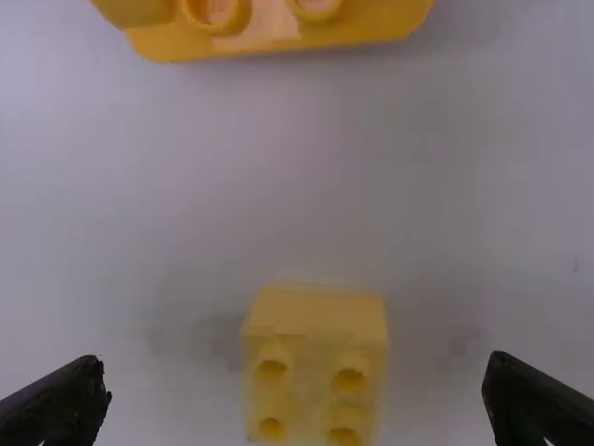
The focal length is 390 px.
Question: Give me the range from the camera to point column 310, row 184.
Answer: around 9 centimeters

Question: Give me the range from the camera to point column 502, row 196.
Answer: around 9 centimeters

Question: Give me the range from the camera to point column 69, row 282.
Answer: around 11 centimeters

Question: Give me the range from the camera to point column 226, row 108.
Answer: around 9 centimeters

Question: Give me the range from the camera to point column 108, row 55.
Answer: around 9 centimeters

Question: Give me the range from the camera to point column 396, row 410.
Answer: around 11 centimeters

